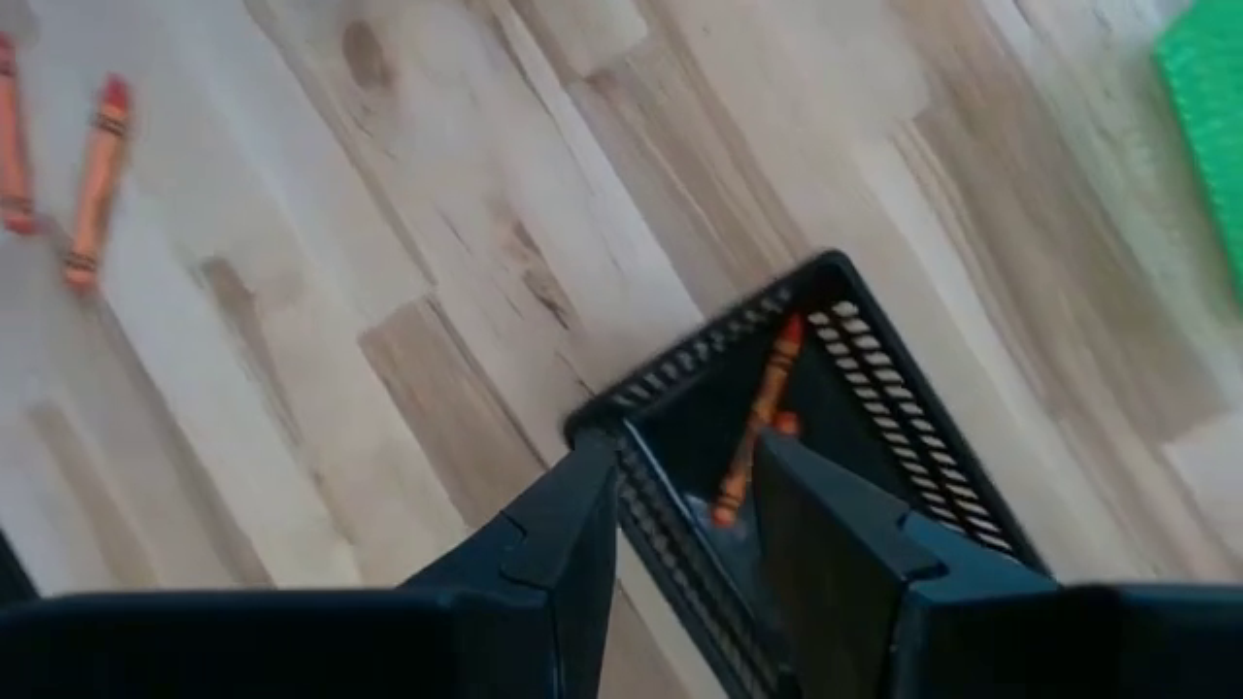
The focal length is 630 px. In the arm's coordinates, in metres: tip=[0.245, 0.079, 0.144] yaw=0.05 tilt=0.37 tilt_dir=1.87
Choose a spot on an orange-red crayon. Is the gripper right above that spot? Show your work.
Orange-red crayon: at (105, 146)
Where the gripper would land: (694, 394)
Offset right in the picture ≈ -0.258 m
Offset up in the picture ≈ 0.107 m
Picture right, in the arm's axes = (cos(yaw), sin(yaw)) = (cos(0.05), sin(0.05)) = (0.999, 0.050)
Picture up, in the arm's axes = (-sin(yaw), cos(yaw)) = (-0.050, 0.999)
Move = offset right * picture right + offset up * picture up = -0.258 * (0.999, 0.050) + 0.107 * (-0.050, 0.999) = (-0.263, 0.094) m
Goal = tip + move = (0.245, 0.079) + (-0.263, 0.094) = (-0.018, 0.173) m
Length of the move = sqrt((-0.263)^2 + 0.094^2) = 0.279 m
Lined up (within 0.02 m)? 0.279 >= 0.02, so no
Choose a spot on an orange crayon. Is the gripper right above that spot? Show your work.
Orange crayon: at (731, 496)
Where the gripper would land: (694, 394)
Offset right in the picture ≈ 0.016 m
Offset up in the picture ≈ -0.042 m
Picture right, in the arm's axes = (cos(yaw), sin(yaw)) = (cos(0.05), sin(0.05)) = (0.999, 0.050)
Picture up, in the arm's axes = (-sin(yaw), cos(yaw)) = (-0.050, 0.999)
Move = offset right * picture right + offset up * picture up = 0.016 * (0.999, 0.050) + (-0.042) * (-0.050, 0.999) = (0.018, -0.041) m
Goal = tip + move = (0.245, 0.079) + (0.018, -0.041) = (0.263, 0.038) m
Length of the move = sqrt(0.018^2 + (-0.041)^2) = 0.045 m
Lined up (within 0.02 m)? 0.045 >= 0.02, so no
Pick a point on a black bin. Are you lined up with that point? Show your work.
Black bin: at (671, 414)
Where the gripper would land: (694, 394)
Offset right in the picture ≈ -0.009 m
Offset up in the picture ≈ -0.008 m
Picture right, in the arm's axes = (cos(yaw), sin(yaw)) = (cos(0.05), sin(0.05)) = (0.999, 0.050)
Picture up, in the arm's axes = (-sin(yaw), cos(yaw)) = (-0.050, 0.999)
Move = offset right * picture right + offset up * picture up = -0.009 * (0.999, 0.050) + (-0.008) * (-0.050, 0.999) = (-0.009, -0.008) m
Goal = tip + move = (0.245, 0.079) + (-0.009, -0.008) = (0.236, 0.071) m
Length of the move = sqrt((-0.009)^2 + (-0.008)^2) = 0.012 m
Lined up (within 0.02 m)? 0.012 < 0.02, so yes
